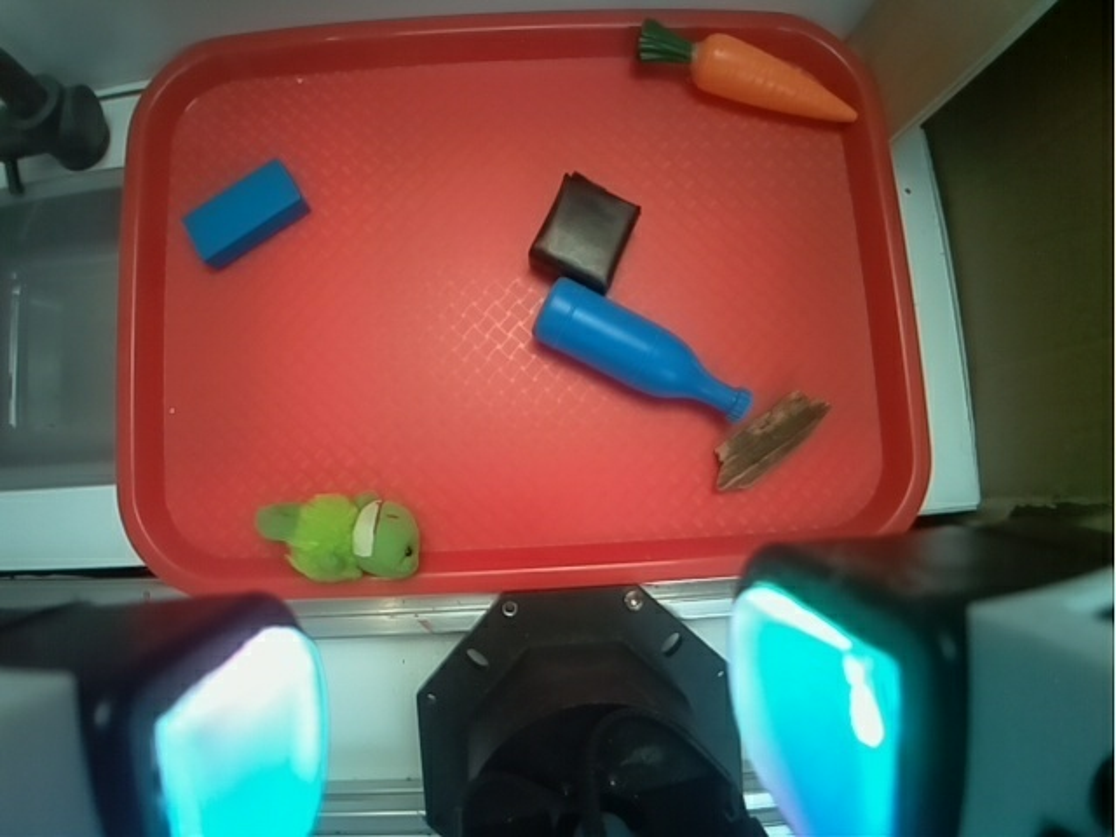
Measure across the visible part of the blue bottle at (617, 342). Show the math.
Actual span: about 12.1 cm
Edge pixels: (543, 305), (747, 407)
Apparent span = sqrt((747 - 543)^2 + (407 - 305)^2) = 228 px
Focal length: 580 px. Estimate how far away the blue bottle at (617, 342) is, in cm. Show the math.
Depth = focal length * actual span / apparent span = 580 * 12.1 / 228 = 30.8 cm
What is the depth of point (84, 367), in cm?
31.8
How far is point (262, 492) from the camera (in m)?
0.306
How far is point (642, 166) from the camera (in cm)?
32.7
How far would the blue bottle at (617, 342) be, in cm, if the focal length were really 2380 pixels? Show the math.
Depth = focal length * actual span / apparent span = 2380 * 12.1 / 228 = 126.3 cm
